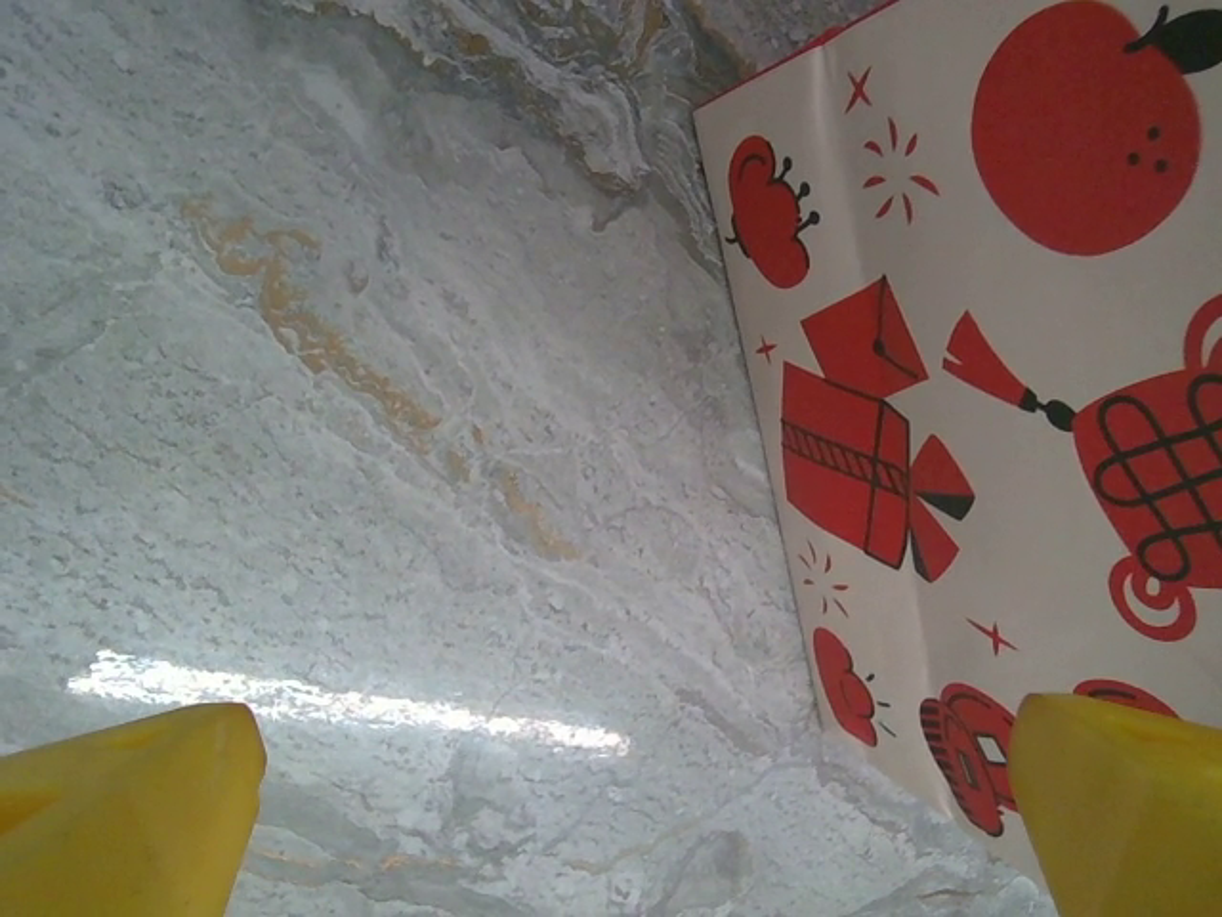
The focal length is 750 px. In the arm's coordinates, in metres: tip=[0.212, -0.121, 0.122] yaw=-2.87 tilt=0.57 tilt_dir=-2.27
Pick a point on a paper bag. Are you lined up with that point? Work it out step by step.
Paper bag: pixel (965, 191)
Spot straight below the gripper: (429, 545)
Gap right in the picture ≈ 0.083 m
Gap up in the picture ≈ 0.079 m
Picture right, in the arm's axes = (cos(yaw), sin(yaw)) = (cos(-2.87), sin(-2.87)) = (-0.963, -0.268)
Picture up, in the arm's axes = (-sin(yaw), cos(yaw)) = (0.268, -0.963)
Move = gap right × picture right + gap up × picture up = 0.083 × (-0.963, -0.268) + 0.079 × (0.268, -0.963) = (-0.059, -0.098) m
Target = tip + move = (0.212, -0.121) + (-0.059, -0.098) = (0.153, -0.219) m
Length of the move = √((-0.059)² + (-0.098)²) = 0.114 m
Lined up (within 0.02 m)? 0.114 ≥ 0.02, so no
